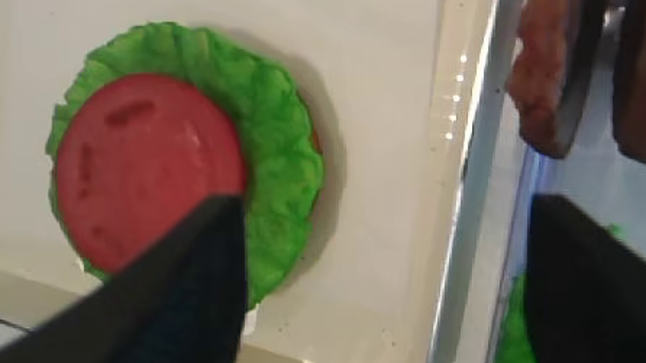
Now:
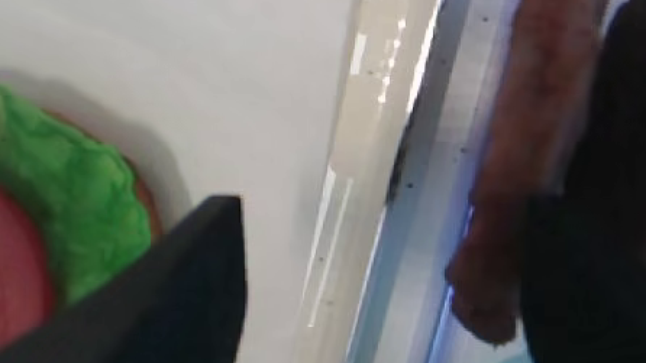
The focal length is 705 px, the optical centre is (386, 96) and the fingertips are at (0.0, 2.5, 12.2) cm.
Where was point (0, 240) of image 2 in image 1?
[209, 133]
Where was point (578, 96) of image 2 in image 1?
out of view
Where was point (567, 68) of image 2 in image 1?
out of view
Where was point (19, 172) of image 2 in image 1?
[218, 86]
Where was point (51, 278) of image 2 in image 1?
[243, 159]
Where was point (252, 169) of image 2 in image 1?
[379, 82]
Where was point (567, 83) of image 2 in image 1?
out of view
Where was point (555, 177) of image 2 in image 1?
[569, 7]
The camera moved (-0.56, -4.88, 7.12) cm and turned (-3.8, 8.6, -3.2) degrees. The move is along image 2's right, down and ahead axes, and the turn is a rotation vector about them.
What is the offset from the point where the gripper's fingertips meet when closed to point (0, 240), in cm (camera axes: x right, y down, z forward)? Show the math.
Match in image 1: (209, 133)
Lens distortion: small
With the camera's turn undone = (209, 133) rotated by (3.8, -8.6, 3.2) degrees = (91, 73)
Disparity in y = 73 − 240 = -167 px
Pixels from centre = 73 − 96 = -23 px
Depth = (focal length × move down − pixels from centre × move ahead) ÷ disparity = (705 × (-4.88) − (-23) × 7.12) ÷ (-167) = (-3440.4 − (-163.76)) ÷ (-167) = -3276.64 ÷ (-167) = 19.6 cm
Right of the camera = (x − centre x) × depth ÷ focal length = (0 − 386) × 19.6 ÷ 705 = -10.7 cm
Down from the camera = (y − centre y) × depth ÷ focal length = (240 − 96) × 19.6 ÷ 705 = 4.0 cm
Offset = (right, down, depth) − fingertips = (-10.7, 4.0, 19.6) − (0.0, 2.5, 12.2) = (-10.7, 1.5, 7.4) cm
If I closed now, would that point be between the fingertips? no
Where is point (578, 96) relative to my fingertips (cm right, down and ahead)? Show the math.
Match in image 1: out of view, so can't triangulate
Estimated depth ≈ 12.3 cm
Right of the camera = (x − centre x) × depth ÷ focal length = (578 − 386) × 12.3 ÷ 705 = 3.3 cm
Down from the camera = (y − centre y) × depth ÷ focal length = (96 − 96) × 12.3 ÷ 705 = 0.0 cm
Offset = (right, down, depth) − fingertips = (3.3, 0.0, 12.3) − (0.0, 2.5, 12.2) = (3.3, -2.5, 0.1) cm
If I closed now, would that point be between the fingertips? no
